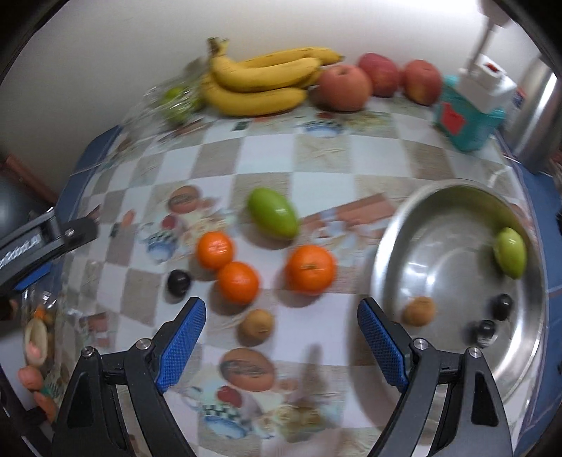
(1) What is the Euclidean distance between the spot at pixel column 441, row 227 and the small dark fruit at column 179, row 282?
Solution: Approx. 10.1 in
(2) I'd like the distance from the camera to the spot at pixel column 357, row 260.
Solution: Approx. 7.0 in
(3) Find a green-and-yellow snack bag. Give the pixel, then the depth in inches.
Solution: Not in frame
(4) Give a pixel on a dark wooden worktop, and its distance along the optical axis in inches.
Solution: Can't see any dark wooden worktop
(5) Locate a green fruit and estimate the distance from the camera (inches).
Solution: column 274, row 216, 6.9 in
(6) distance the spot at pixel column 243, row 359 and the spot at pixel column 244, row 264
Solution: Approx. 3.3 in
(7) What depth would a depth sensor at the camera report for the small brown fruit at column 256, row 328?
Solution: Approx. 6.0 in
